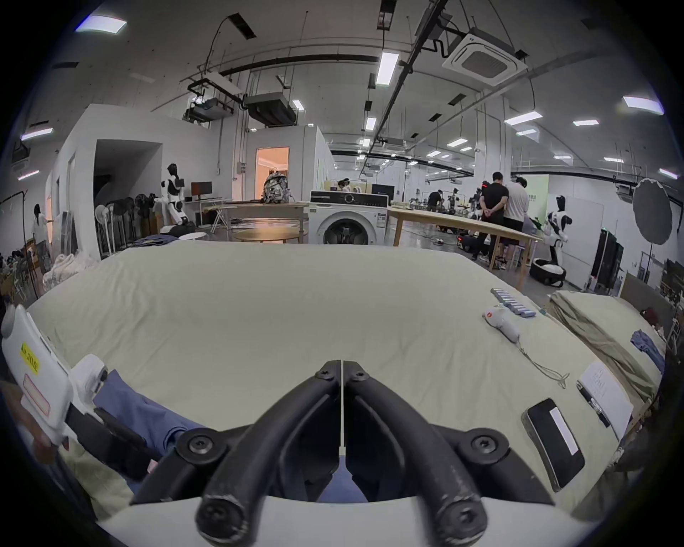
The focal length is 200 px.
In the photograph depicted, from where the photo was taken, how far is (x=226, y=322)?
0.378m

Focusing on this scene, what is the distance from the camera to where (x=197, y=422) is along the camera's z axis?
171 millimetres

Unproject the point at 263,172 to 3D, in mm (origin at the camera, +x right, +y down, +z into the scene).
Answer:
(-2766, -3560, 6212)

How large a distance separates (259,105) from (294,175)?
8.159ft

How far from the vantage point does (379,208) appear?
4.734ft

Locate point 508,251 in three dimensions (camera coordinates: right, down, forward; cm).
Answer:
(295.6, -38.3, 279.2)

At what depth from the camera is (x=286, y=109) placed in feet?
14.431

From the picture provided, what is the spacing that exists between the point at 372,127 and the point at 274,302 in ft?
25.336

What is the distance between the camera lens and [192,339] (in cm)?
31.1

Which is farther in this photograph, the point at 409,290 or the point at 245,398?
the point at 409,290

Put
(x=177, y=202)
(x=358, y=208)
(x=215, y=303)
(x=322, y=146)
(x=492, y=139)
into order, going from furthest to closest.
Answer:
(x=322, y=146) > (x=492, y=139) > (x=177, y=202) > (x=358, y=208) > (x=215, y=303)

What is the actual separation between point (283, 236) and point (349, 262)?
1185mm

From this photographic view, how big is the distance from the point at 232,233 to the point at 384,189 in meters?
7.032

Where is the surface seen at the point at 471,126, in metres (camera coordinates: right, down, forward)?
(4.753, -5.393, 5.146)

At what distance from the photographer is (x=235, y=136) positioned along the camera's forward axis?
15.381 feet

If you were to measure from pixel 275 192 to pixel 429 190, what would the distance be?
7.627 metres

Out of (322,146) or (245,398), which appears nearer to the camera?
(245,398)

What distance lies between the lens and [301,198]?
6.100 meters

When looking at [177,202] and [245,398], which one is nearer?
[245,398]

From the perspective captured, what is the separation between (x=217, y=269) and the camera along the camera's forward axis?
25.06 inches

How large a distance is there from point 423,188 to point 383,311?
8517 millimetres

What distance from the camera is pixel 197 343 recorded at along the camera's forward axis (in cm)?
30.6

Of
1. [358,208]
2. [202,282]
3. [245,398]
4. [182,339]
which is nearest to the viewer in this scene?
[245,398]
